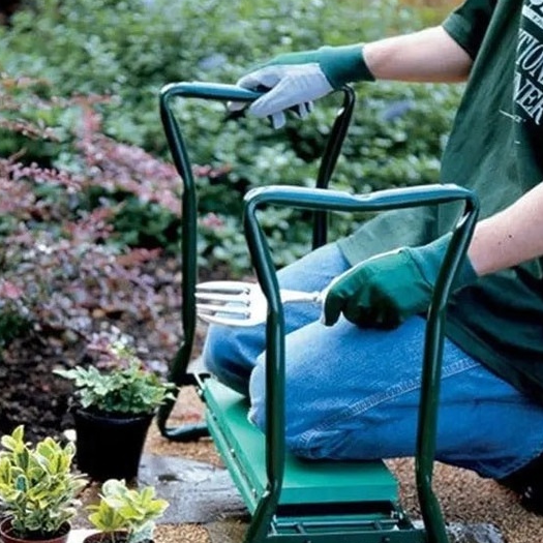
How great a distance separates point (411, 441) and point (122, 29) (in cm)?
290

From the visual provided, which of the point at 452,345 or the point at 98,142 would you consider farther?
the point at 98,142

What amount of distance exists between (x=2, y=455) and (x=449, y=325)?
0.82 meters

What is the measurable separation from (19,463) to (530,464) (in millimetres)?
1033

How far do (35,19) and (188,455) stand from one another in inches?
119

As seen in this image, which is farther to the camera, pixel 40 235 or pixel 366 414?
pixel 40 235

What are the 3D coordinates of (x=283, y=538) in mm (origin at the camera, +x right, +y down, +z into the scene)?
(21, 450, 2549)

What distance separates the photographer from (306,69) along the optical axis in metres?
3.11

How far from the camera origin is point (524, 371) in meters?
2.69

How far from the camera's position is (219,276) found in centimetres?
443

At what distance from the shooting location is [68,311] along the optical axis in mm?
3674

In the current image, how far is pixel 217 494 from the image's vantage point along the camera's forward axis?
305cm

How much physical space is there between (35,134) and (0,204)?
490 millimetres

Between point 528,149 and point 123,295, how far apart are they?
61.9 inches

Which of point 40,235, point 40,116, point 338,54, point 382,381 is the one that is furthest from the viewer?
point 40,116

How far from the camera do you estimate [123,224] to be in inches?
176

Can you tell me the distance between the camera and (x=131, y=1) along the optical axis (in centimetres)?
544

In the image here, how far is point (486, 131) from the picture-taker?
2983 millimetres

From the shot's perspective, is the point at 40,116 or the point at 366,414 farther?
the point at 40,116

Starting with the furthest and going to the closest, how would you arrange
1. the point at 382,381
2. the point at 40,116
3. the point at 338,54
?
the point at 40,116, the point at 338,54, the point at 382,381

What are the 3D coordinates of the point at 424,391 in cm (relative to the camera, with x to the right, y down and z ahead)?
(25, 20, 247)

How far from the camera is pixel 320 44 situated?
5.16 meters

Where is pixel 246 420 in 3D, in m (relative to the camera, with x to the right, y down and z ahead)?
(-0.05, 0.29, 2.92)
